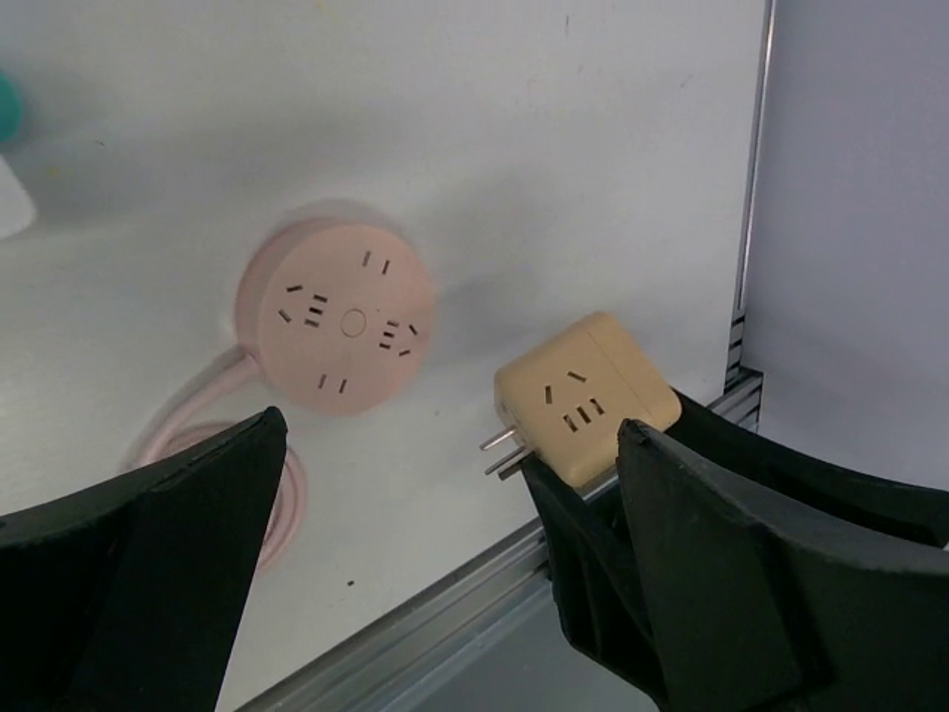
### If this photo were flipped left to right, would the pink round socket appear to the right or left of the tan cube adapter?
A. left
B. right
B.

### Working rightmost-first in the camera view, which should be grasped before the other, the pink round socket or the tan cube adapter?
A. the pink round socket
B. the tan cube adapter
B.

